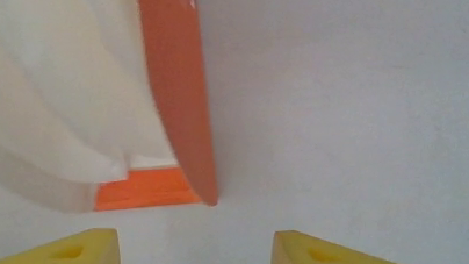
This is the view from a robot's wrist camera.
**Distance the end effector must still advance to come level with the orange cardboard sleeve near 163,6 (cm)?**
6.0 centimetres

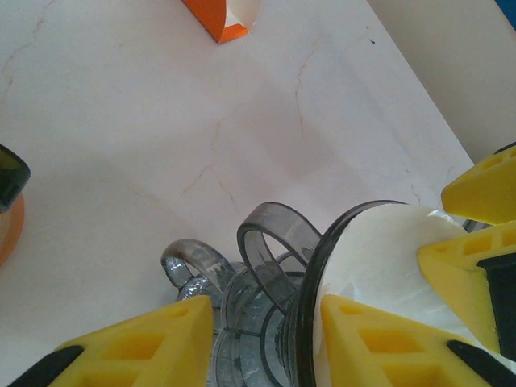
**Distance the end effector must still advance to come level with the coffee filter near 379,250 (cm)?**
2.7 centimetres

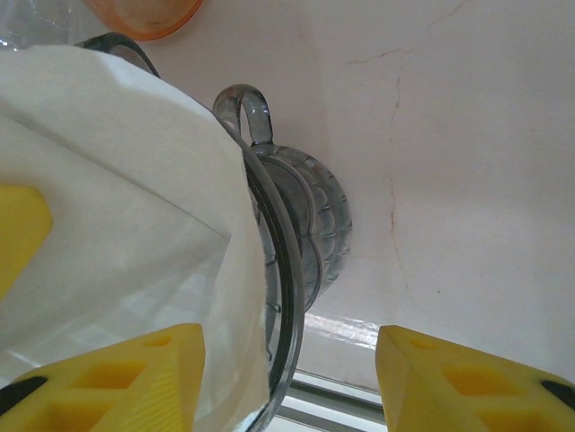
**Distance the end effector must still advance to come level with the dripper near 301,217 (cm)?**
6.8 centimetres

